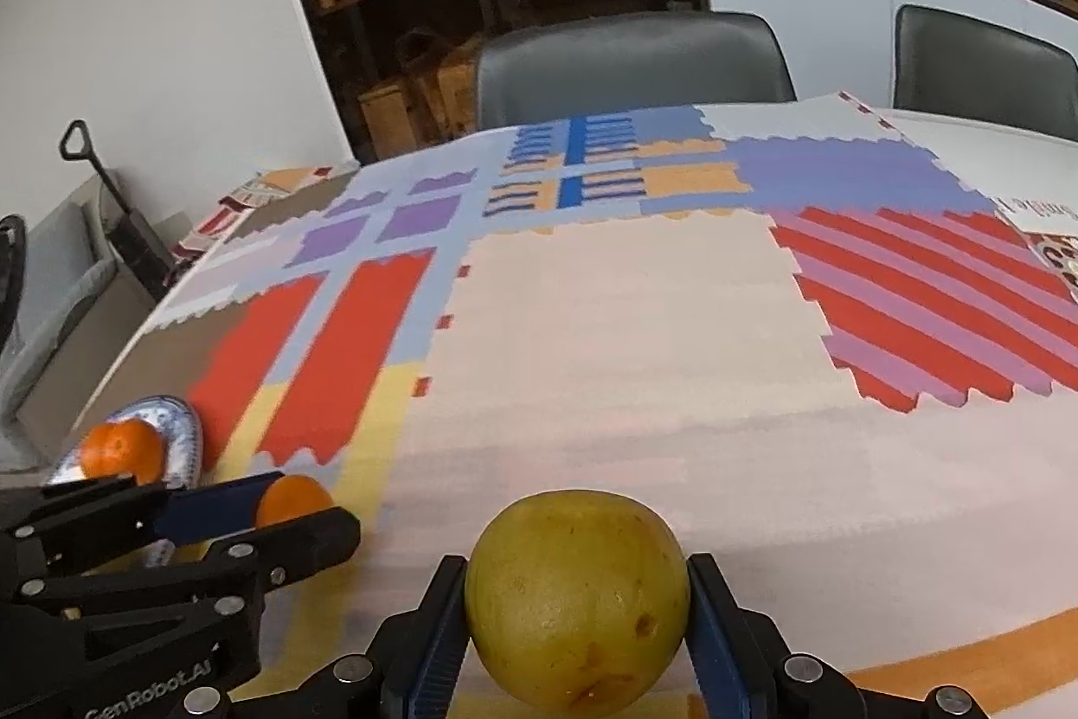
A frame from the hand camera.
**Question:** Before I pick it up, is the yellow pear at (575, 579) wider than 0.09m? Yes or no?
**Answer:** no

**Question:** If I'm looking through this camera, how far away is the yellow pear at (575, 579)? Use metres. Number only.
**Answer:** 0.089

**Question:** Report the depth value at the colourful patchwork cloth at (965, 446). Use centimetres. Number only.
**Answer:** 17.0

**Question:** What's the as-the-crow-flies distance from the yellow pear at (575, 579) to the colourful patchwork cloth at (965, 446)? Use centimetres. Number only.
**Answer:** 17.5

